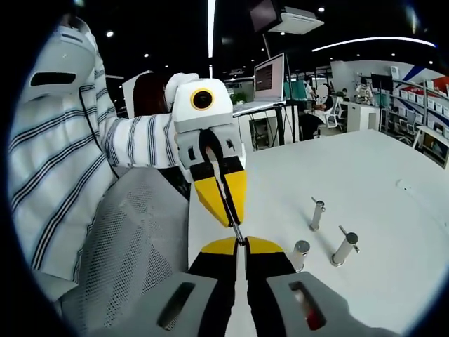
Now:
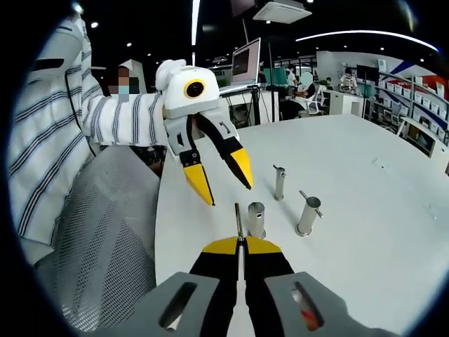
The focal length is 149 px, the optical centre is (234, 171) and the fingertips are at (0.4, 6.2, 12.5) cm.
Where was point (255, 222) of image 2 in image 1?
[298, 259]
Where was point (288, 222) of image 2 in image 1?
[323, 251]
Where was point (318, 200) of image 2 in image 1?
[356, 235]
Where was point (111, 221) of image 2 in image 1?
[141, 248]
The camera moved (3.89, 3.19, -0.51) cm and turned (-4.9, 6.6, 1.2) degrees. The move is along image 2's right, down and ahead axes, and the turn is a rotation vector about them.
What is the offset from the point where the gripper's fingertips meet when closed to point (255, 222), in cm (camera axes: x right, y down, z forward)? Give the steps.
In image 1: (298, 259)
Lens distortion: too large to triangulate
Depth ≈ 17.3 cm
Right of the camera ≈ 2.5 cm
Down from the camera ≈ 6.3 cm
Offset = (right, down, depth) − fingertips = (2.5, 6.3, 17.3) − (0.4, 6.2, 12.5) = (2.1, 0.1, 4.8) cm
Would the fingertips close on that exact spot? no
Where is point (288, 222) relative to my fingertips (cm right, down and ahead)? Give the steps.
In image 1: (323, 251)
Lens distortion: too large to triangulate
Depth ≈ 21.4 cm
Right of the camera ≈ 8.6 cm
Down from the camera ≈ 8.0 cm
Offset = (right, down, depth) − fingertips = (8.6, 8.0, 21.4) − (0.4, 6.2, 12.5) = (8.2, 1.8, 8.9) cm
Would the fingertips close on that exact spot? no
